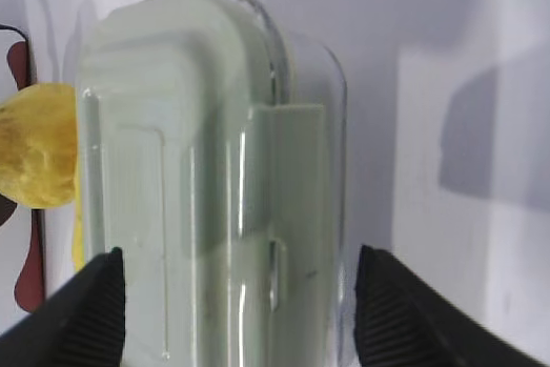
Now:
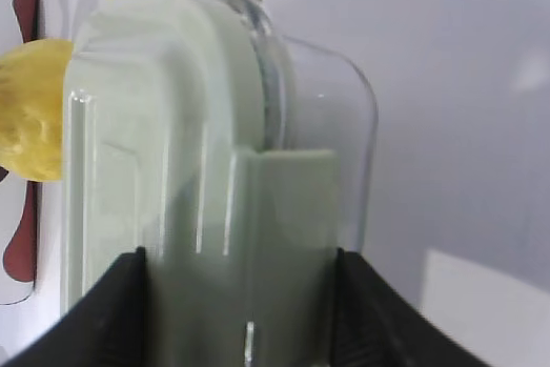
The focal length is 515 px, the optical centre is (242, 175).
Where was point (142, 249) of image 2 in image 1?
moved
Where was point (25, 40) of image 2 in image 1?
[21, 88]
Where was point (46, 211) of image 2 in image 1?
[51, 243]
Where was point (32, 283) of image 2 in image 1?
hidden
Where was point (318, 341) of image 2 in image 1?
moved
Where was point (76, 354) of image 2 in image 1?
on the gripper
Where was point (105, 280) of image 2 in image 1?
on the gripper
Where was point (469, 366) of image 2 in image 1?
on the gripper
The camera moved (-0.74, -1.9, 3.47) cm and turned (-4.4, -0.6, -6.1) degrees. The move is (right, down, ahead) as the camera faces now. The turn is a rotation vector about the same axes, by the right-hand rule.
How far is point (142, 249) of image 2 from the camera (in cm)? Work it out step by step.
Match in image 1: it moved, so can't triangulate
Depth by eye: about 11.1 cm
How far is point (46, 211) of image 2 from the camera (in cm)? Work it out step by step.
Match in image 1: (51, 243)
Lens distortion: small
With the camera's turn undone = (51, 243) rotated by (4.4, 0.6, 6.1) degrees = (54, 183)
Shift in y = 183 - 211 = -28 px
Pixels from centre = 183 - 175 = 8 px
Depth = (focal length * move down - pixels from centre * move ahead) / shift = (515 * (-1.9) - 8 * 3.47) / (-28) = (-978.5 - 27.76) / (-28) = -1006.26 / (-28) = 35.9 cm
